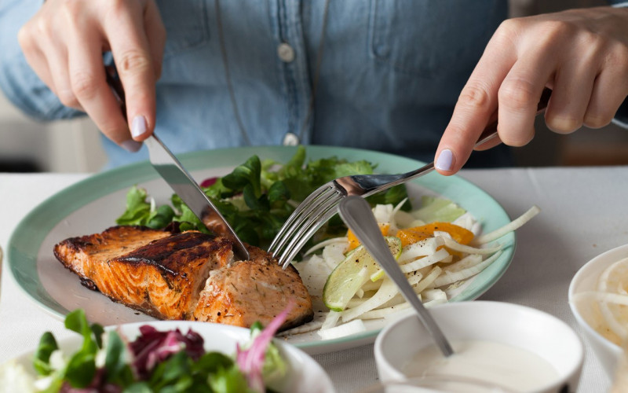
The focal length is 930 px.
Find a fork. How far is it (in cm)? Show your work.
Pixel: (344, 189)
Opposite edges: (268, 248), (551, 90)
Apparent size = √((551 − 268)² + (248 − 90)²) = 324 px
Physical size ≈ 16.3 cm
Distance from the camera = focal length × physical size / apparent size = 930 × 16.3 / 324 = 46.8 cm
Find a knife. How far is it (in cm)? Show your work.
Pixel: (180, 179)
Opposite edges: (105, 67), (243, 259)
Apparent size = √((243 − 105)² + (259 − 67)²) = 236 px
Physical size ≈ 12.7 cm
Distance from the camera = focal length × physical size / apparent size = 930 × 12.7 / 236 = 50.0 cm
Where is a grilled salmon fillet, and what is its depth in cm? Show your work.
Pixel: (186, 275)
Opposite edges: (54, 249), (311, 301)
Apparent size = √((311 − 54)² + (301 − 249)²) = 262 px
Physical size ≈ 12.7 cm
Distance from the camera = focal length × physical size / apparent size = 930 × 12.7 / 262 = 45.1 cm
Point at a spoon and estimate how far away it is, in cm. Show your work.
Pixel: (387, 262)
Opposite edges: (345, 198), (450, 355)
Apparent size = √((450 − 345)² + (355 − 198)²) = 189 px
Physical size ≈ 7.6 cm
Distance from the camera = focal length × physical size / apparent size = 930 × 7.6 / 189 = 37.4 cm
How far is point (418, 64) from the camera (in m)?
0.689
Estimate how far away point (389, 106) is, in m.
0.694
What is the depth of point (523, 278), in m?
0.477
